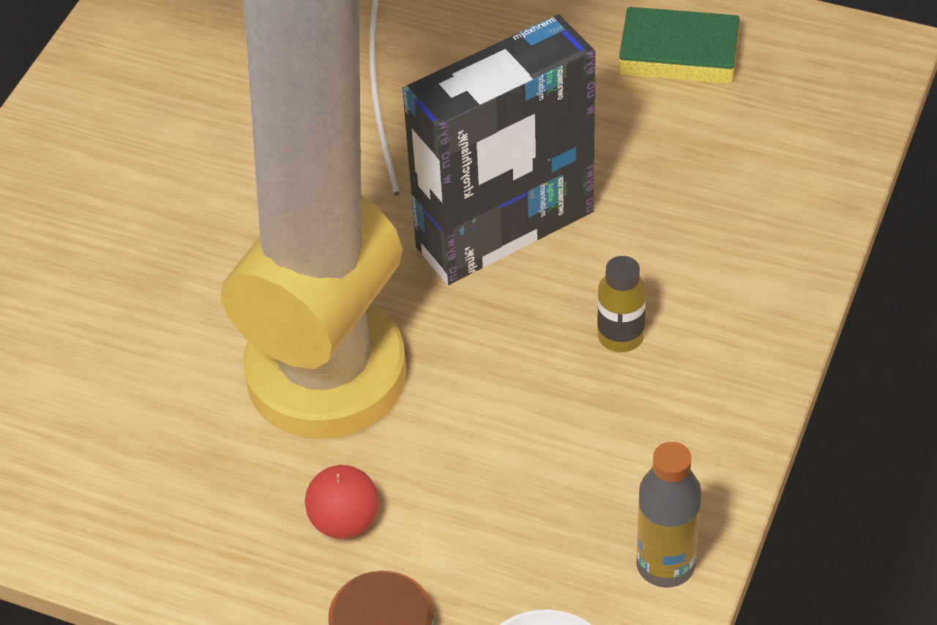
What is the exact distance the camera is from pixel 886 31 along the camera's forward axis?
87.24 inches

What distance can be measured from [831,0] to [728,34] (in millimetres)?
1071

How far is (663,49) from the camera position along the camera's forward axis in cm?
217.3

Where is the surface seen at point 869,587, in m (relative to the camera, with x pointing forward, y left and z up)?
(2.558, -0.473, -0.324)

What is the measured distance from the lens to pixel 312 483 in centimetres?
182.5

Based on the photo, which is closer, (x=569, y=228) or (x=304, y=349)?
(x=304, y=349)

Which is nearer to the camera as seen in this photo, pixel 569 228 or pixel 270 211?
pixel 270 211

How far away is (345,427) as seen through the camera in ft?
6.240

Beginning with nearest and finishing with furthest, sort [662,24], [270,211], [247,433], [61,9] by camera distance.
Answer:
1. [270,211]
2. [247,433]
3. [662,24]
4. [61,9]

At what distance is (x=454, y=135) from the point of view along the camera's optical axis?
187.9cm

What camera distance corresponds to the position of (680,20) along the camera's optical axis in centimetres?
219.8

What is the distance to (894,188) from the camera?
9.709ft

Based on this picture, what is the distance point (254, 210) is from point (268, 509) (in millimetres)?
350

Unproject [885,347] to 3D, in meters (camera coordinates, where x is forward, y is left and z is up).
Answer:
(2.785, -0.535, -0.046)

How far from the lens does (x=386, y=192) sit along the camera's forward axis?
2.100 meters

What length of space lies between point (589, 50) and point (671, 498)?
428 mm

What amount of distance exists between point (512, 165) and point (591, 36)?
1.064ft
